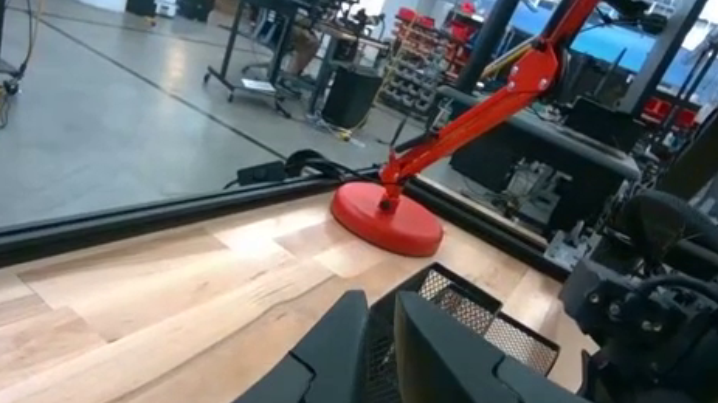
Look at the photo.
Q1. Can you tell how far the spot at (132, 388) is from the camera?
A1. Maybe 0.279 m.

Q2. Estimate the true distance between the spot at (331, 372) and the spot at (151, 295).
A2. approx 0.335 m

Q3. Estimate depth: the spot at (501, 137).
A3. It's roughly 1.451 m from the lens.

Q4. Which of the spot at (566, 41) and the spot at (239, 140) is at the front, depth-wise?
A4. The spot at (566, 41) is closer to the camera.

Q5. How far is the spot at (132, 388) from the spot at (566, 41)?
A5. Around 0.434 m.

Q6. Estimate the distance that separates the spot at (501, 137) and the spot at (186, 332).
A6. 1.255 m

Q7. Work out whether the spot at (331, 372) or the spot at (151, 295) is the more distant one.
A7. It would be the spot at (151, 295).

